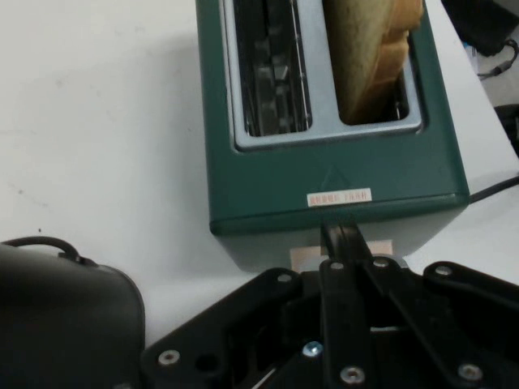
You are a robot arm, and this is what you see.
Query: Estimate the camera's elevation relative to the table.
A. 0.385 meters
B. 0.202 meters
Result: A
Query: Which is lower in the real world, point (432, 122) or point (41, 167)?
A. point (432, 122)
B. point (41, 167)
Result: B
